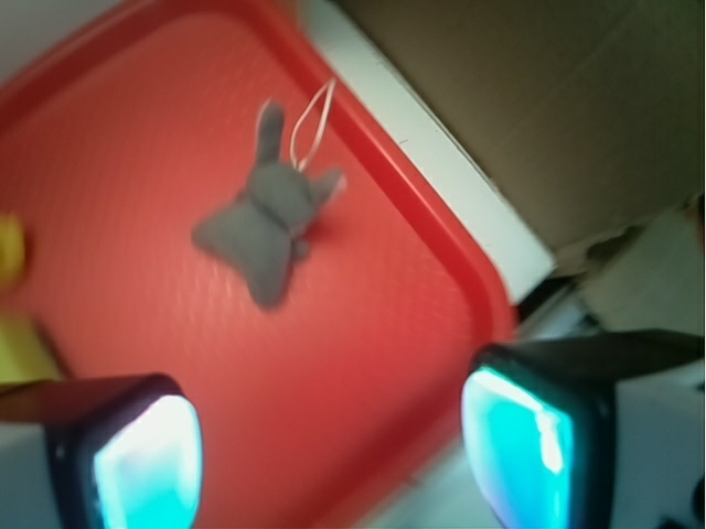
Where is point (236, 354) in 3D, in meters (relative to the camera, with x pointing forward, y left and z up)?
(0.199, 0.054, -0.046)

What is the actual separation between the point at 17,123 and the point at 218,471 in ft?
0.802

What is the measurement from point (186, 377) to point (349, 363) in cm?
8.9

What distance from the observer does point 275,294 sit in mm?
201

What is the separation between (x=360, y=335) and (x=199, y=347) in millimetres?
89

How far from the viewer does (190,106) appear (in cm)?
21.9

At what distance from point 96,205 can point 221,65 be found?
116 mm

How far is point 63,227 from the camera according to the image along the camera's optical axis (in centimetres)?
20.2

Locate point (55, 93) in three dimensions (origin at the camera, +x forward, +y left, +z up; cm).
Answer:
(21.2, 17.7, 11.2)

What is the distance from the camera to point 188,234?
0.679 feet

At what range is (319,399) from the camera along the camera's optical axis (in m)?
0.199

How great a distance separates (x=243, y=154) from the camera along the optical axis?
0.216 metres

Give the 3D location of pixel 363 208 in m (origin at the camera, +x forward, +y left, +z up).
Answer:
(0.217, -0.017, 0.036)

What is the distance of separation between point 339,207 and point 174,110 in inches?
4.64

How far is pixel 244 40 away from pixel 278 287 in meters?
0.163

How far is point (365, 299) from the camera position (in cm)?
21.0

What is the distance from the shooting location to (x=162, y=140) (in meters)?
0.215

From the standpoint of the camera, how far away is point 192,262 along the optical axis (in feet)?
0.671
